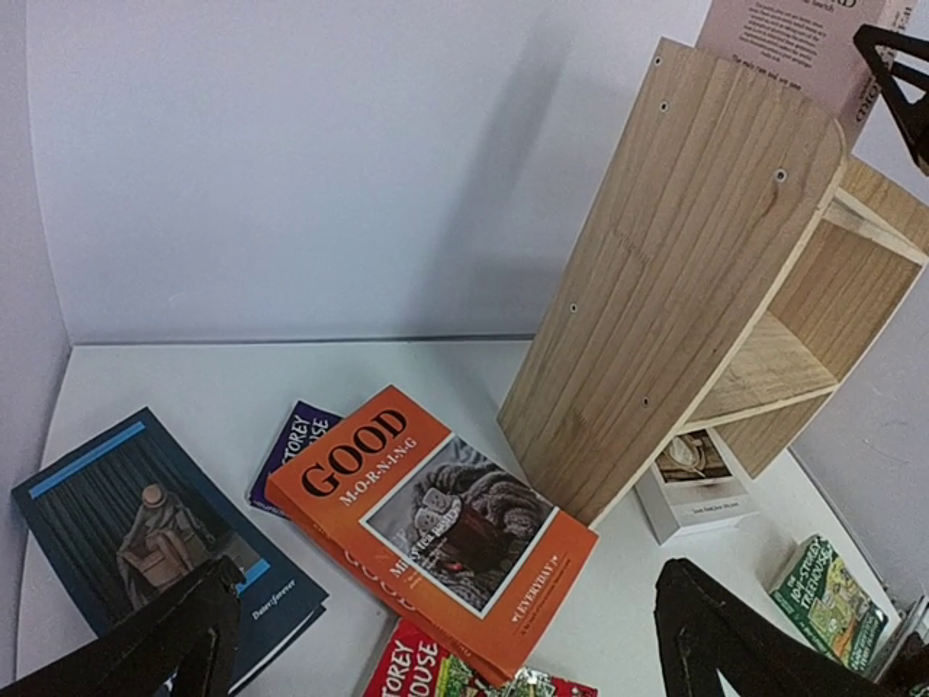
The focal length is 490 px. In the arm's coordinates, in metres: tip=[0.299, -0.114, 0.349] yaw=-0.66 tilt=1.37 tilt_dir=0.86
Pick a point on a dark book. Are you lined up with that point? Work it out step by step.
Dark book: pixel (131, 524)
Spot straight below the gripper: below the image
Gap right in the image ≈ -0.205 m
Gap up in the image ≈ 0.138 m
Image right, in the arm's axes = (cos(yaw), sin(yaw)) = (cos(-0.66), sin(-0.66)) = (0.790, -0.613)
Image up, in the arm's axes = (-sin(yaw), cos(yaw)) = (0.613, 0.790)
Move = gap right × image right + gap up × image up = -0.205 × (0.790, -0.613) + 0.138 × (0.613, 0.790) = (-0.077, 0.235) m
Target = tip + move = (0.299, -0.114) + (-0.077, 0.235) = (0.222, 0.121) m
Distance to move = √((-0.077)² + 0.235²) = 0.247 m
Lined up (within 0.02 m)? 0.247 ≥ 0.02, so no
